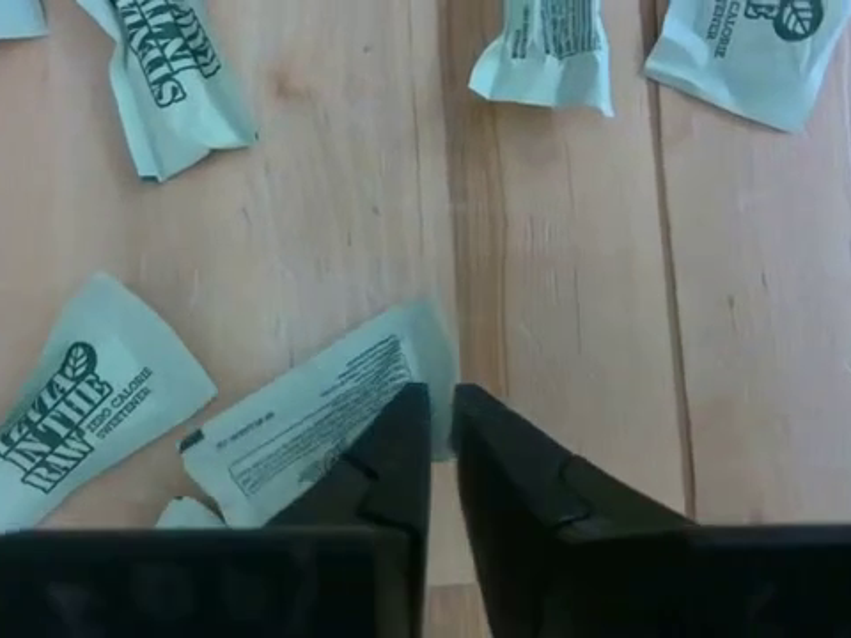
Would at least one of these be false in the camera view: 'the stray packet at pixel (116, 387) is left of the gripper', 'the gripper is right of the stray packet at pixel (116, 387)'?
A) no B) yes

A

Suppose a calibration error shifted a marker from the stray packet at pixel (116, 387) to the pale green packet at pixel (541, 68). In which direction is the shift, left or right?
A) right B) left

A

